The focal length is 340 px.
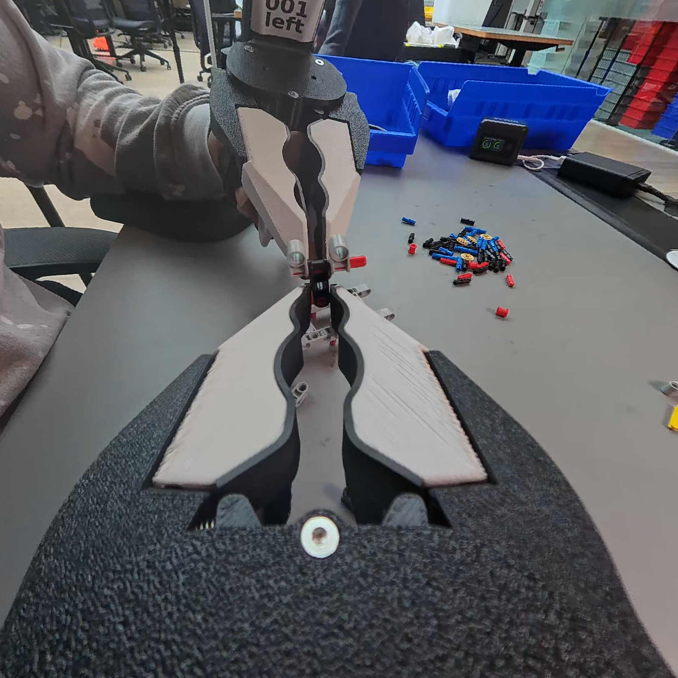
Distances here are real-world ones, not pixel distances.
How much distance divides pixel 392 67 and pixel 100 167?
587mm

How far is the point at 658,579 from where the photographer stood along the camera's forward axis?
169 millimetres

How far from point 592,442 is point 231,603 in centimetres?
23.9

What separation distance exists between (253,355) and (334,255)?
0.191ft

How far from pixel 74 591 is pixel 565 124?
85.6 centimetres

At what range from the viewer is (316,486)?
180mm

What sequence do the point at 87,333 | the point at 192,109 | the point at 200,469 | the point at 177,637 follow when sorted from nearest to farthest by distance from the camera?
the point at 177,637 → the point at 200,469 → the point at 87,333 → the point at 192,109

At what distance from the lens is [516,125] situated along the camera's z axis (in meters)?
0.527

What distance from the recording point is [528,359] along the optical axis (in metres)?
0.259

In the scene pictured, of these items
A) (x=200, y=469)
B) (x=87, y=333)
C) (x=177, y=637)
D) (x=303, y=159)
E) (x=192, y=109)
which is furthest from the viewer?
(x=192, y=109)

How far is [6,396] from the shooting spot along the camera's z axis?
0.595 feet

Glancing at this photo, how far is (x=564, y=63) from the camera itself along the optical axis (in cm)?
454.7

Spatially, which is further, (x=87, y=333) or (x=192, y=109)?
(x=192, y=109)

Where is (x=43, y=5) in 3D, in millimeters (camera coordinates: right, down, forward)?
(-3050, -3438, 3113)

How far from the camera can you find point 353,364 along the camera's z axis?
0.101 meters

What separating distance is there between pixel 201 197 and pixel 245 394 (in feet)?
1.036

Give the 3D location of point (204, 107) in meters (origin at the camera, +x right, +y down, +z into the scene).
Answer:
(-0.116, -0.199, 0.271)

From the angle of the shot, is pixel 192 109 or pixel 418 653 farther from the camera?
pixel 192 109

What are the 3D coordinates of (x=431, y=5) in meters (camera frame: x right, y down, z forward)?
(1.039, -3.833, 3.697)

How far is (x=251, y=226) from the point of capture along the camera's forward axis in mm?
355

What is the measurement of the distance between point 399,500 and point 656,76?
5.805 metres

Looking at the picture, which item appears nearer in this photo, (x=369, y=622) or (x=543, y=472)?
(x=369, y=622)

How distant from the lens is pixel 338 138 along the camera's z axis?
0.184 meters
